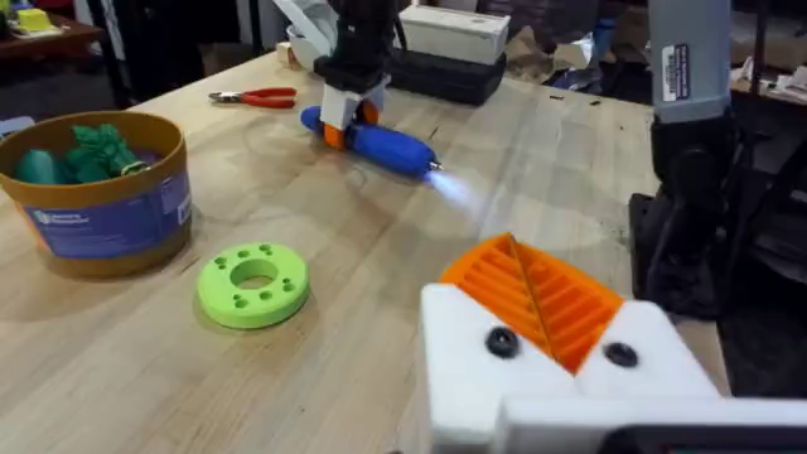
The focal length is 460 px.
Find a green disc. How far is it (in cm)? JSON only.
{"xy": [254, 279], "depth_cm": 40.0}
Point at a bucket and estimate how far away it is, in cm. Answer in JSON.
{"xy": [107, 226], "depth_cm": 35.4}
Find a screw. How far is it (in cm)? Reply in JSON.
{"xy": [508, 352], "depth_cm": 10.5}
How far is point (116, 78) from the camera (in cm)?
245.2
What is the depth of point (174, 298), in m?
0.380
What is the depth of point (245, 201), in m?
0.504
